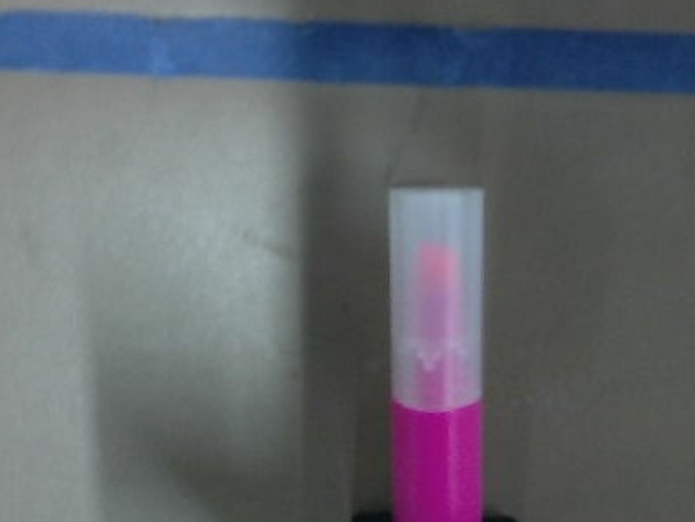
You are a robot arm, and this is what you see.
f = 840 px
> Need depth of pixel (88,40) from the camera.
Around 147mm.
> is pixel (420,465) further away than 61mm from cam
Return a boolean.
True
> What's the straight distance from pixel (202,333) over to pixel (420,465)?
Around 48mm.
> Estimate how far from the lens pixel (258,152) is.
Around 151mm.
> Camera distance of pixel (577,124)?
Around 148mm.
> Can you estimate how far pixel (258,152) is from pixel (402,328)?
Around 41mm.
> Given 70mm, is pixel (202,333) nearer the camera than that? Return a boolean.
False
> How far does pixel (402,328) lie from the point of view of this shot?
Around 145mm.
